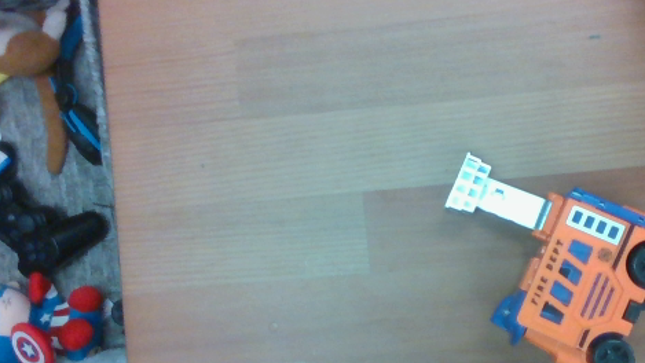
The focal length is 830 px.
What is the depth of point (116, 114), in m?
0.40
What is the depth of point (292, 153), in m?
0.39
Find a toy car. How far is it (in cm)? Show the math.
Location: (601, 264)
Opposite edges: (515, 343), (580, 188)
Span in pixels = sqrt((580 - 515)^2 + (343 - 188)^2) = 168 px
True span ≈ 7.1 cm
Depth = focal length * true span / span in pixels = 830 * 7.1 / 168 = 35.1 cm
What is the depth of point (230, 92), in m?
0.39
